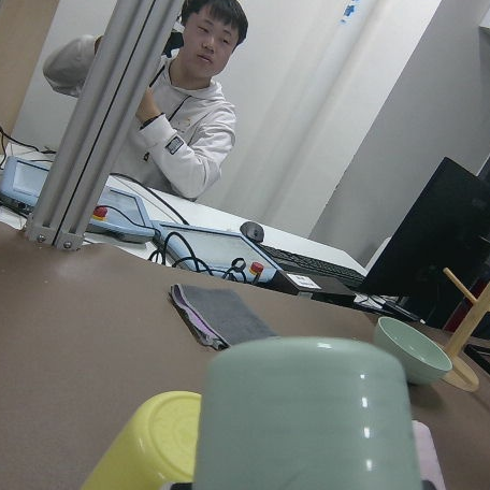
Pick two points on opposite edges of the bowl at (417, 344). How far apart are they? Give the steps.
Physical size: about 13.5 cm
Opposite edges: (382, 317), (438, 380)
Size in pixels = sqrt((438 - 382)^2 + (380 - 317)^2) = 84 px
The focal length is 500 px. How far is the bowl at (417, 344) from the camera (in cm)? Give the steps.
Depth = focal length * physical size / size in pixels = 500 * 13.5 / 84 = 80.4 cm
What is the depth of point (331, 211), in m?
2.57
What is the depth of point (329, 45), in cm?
256.6
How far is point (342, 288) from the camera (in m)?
1.22
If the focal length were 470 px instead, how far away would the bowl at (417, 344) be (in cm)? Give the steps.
Depth = focal length * physical size / size in pixels = 470 * 13.5 / 84 = 75.5 cm
